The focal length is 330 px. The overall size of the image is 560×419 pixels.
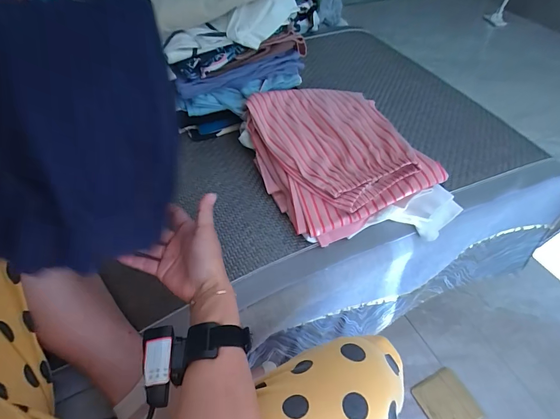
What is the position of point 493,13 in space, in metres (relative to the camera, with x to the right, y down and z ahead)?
(1.350, -1.237, 2.093)

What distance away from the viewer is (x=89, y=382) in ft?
1.47

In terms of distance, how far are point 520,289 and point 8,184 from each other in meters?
1.12

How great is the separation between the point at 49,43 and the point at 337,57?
29.22 inches

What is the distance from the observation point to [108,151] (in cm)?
36.6

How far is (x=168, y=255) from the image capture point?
0.41 metres

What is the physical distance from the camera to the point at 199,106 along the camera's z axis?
586mm

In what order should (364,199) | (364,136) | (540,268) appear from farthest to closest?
(540,268), (364,136), (364,199)

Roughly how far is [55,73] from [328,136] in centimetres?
36.9

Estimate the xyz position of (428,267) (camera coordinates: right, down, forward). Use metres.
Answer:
(0.259, 0.102, 0.581)

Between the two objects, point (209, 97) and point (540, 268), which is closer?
point (209, 97)

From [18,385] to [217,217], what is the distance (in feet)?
1.00

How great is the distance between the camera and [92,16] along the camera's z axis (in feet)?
0.86

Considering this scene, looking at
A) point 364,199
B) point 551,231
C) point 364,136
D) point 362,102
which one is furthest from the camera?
point 551,231

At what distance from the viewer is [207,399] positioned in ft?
0.91

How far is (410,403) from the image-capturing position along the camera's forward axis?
0.76 meters

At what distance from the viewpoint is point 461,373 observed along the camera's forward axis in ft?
2.68

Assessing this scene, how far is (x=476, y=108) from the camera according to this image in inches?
28.67

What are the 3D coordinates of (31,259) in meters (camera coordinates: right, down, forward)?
(-0.181, 0.036, 0.242)

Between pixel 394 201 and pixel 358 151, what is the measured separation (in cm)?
10.1

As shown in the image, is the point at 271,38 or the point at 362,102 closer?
the point at 271,38

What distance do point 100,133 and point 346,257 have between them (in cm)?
35.5

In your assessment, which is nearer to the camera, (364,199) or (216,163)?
(364,199)
